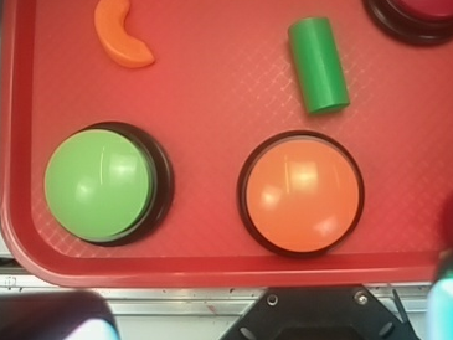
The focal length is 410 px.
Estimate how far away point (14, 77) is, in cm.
30.6
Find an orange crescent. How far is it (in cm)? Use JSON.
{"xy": [122, 32], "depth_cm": 31.2}
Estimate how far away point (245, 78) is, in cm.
31.8
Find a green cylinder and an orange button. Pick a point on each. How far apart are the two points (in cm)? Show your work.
Green cylinder: at (318, 65), depth ≈ 29.3 cm
Orange button: at (299, 190), depth ≈ 27.0 cm
Difference across the image ≈ 9.0 cm
Depth difference = 29.3 − 27.0 = 2.3 cm
Straight-line distance = √(difference across the image² + depth difference²) = √(9.0² + 2.3²) = 9.3 cm
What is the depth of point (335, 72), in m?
0.294
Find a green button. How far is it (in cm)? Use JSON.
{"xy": [102, 183], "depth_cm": 27.7}
